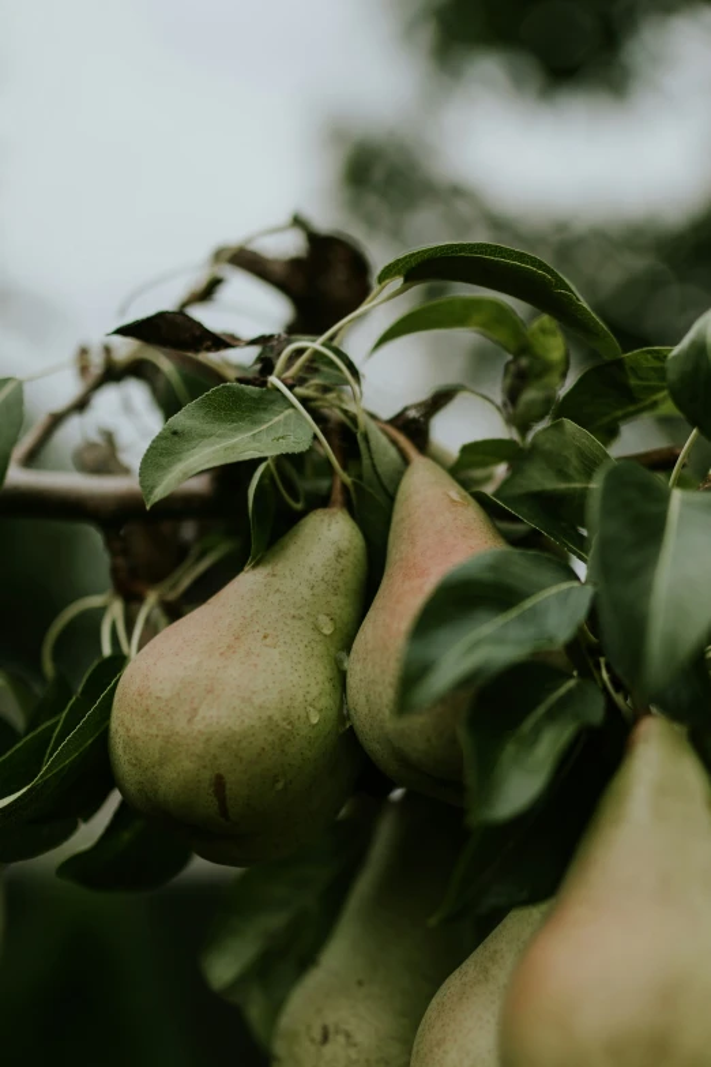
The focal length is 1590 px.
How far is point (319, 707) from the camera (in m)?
0.39
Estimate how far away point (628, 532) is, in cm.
33.5
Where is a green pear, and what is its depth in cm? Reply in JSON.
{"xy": [251, 701], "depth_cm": 38.3}
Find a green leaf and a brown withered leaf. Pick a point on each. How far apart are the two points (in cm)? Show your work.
Green leaf: at (507, 281), depth ~ 42.6 cm
Brown withered leaf: at (177, 334), depth ~ 45.4 cm
Gap in the image plane ~ 9.2 cm
Depth gap = 45.4 - 42.6 = 2.8 cm
Total distance = sqrt(gap in the image plane**2 + depth gap**2) = sqrt(9.2**2 + 2.8**2) = 9.6 cm
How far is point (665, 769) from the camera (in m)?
0.34
